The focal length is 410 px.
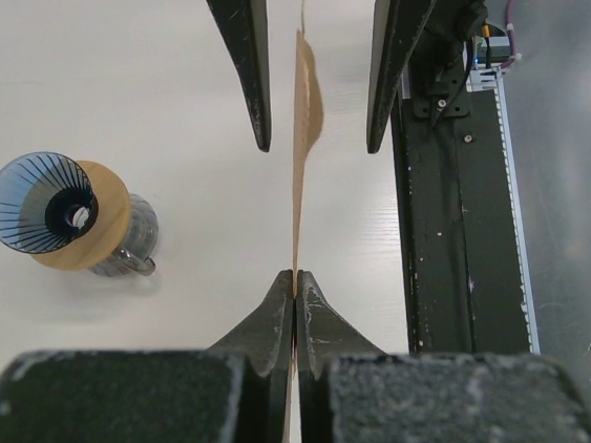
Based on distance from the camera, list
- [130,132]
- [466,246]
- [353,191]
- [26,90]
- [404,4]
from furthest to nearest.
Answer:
[26,90] > [130,132] > [353,191] > [466,246] > [404,4]

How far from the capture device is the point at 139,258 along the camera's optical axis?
18.06 inches

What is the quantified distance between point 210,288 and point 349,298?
169mm

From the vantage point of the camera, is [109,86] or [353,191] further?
[109,86]

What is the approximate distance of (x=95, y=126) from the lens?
58.7cm

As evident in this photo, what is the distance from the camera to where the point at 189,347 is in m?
0.49

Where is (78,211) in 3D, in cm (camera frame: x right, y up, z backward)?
(-24.0, 1.1, -45.5)

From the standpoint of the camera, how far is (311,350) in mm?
78

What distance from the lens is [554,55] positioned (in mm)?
532

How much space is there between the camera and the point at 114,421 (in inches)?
1.21

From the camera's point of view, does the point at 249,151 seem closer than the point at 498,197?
No

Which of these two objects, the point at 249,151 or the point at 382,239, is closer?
the point at 382,239

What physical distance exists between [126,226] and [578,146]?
1.763 feet

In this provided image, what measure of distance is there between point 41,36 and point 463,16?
2.018 feet

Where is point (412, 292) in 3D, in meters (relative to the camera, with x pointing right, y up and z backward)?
(0.138, -0.084, -0.481)

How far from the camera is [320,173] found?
0.53m

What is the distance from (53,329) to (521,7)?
0.75 meters

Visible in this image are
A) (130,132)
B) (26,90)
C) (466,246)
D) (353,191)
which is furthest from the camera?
(26,90)

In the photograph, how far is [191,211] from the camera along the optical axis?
1.751 feet

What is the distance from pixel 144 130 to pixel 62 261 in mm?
231

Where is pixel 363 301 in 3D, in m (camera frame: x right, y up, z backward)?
(0.080, -0.094, -0.478)

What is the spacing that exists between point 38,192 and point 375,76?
38.1cm

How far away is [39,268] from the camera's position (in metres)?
0.54
